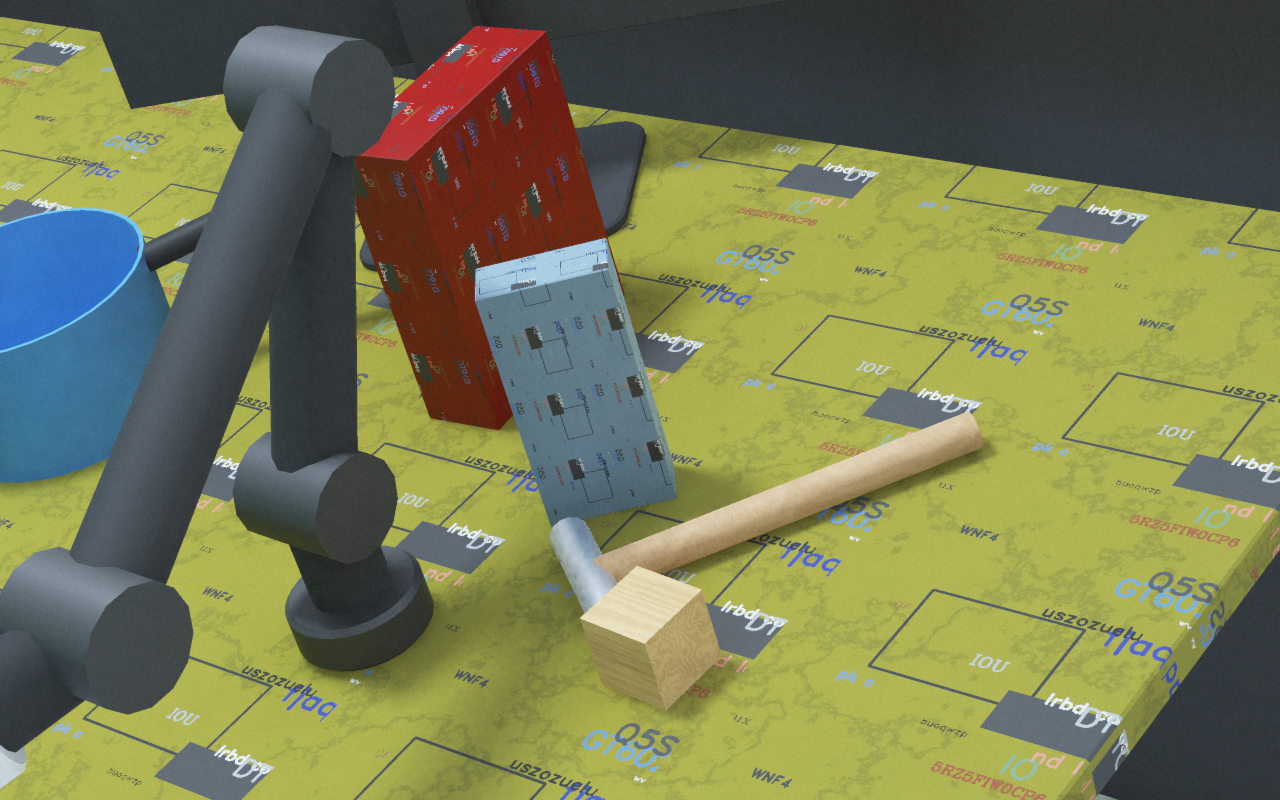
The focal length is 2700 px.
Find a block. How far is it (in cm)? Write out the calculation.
Position in the image: (651, 637)
Endpoints: (609, 591), (694, 682)
Apparent size = sqrt((694 - 609)**2 + (682 - 591)**2) = 125 px
Physical size ~ 7.5 cm
Distance = focal length * physical size / apparent size = 2700 * 7.5 / 125 = 162.0 cm
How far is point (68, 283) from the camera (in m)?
2.13
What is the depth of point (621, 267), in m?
2.05
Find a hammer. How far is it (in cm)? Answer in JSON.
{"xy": [757, 510], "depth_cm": 171.9}
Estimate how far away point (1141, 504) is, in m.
1.67
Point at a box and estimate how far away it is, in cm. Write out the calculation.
Position in the image: (576, 381)
Endpoints: (509, 403), (643, 363)
Apparent size = sqrt((643 - 509)**2 + (403 - 363)**2) = 140 px
Physical size ~ 9.0 cm
Distance = focal length * physical size / apparent size = 2700 * 9.0 / 140 = 173.6 cm
